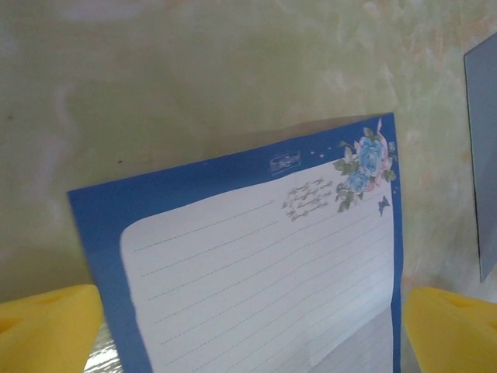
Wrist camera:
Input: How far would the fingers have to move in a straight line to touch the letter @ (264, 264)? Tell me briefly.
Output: I estimate 42 millimeters.
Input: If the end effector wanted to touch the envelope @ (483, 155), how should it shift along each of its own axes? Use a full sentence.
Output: Shift 197 millimeters to the right, 31 millimeters down and 174 millimeters forward.
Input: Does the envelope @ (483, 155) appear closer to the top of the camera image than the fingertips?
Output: Yes.
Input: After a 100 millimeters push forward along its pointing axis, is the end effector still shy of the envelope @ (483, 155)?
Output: yes
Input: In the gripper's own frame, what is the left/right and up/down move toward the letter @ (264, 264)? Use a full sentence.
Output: The gripper should go 5 millimeters to the right and 24 millimeters down.
